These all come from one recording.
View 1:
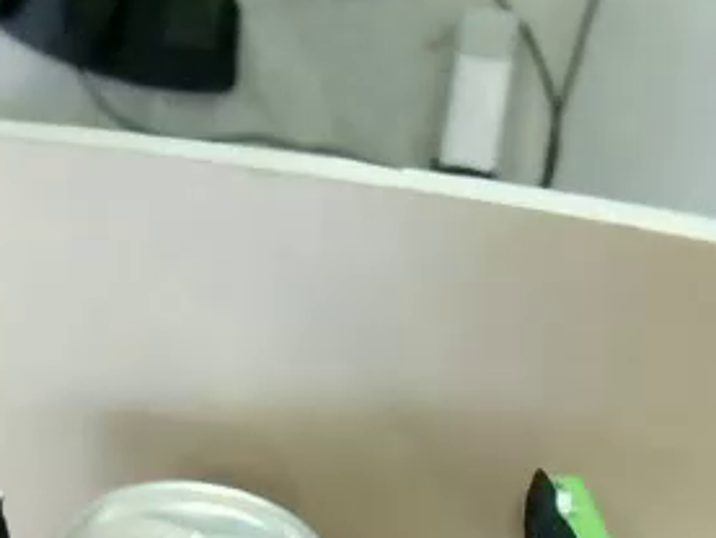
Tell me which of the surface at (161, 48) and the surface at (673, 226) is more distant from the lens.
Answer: The surface at (161, 48).
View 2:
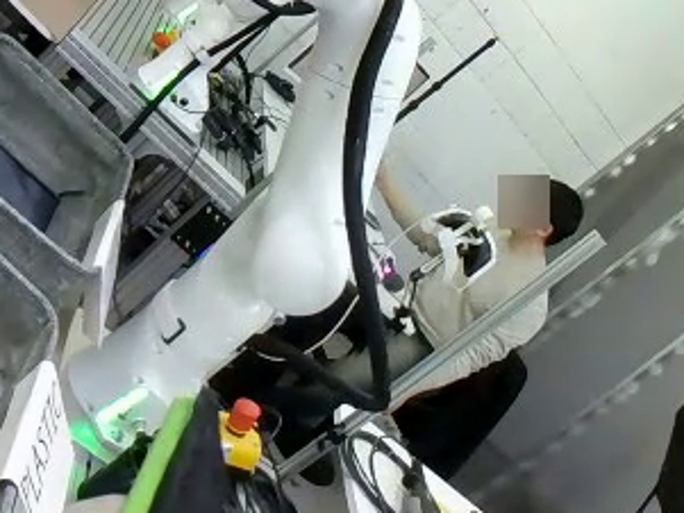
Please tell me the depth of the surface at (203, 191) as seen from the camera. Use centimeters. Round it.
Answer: 214 cm.
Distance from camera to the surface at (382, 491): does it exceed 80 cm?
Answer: Yes.
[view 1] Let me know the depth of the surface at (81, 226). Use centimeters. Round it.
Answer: 16 cm.
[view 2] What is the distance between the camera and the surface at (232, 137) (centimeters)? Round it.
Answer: 226 cm.
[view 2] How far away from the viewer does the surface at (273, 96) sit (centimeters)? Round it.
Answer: 291 cm.
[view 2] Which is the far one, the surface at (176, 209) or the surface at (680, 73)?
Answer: The surface at (680, 73).
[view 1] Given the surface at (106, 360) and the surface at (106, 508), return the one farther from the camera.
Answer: The surface at (106, 360).
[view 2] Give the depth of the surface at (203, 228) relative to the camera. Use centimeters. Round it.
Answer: 223 cm.
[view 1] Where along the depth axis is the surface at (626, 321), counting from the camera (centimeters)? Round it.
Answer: 15 cm.
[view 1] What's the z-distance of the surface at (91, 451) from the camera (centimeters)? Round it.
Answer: 17 cm.
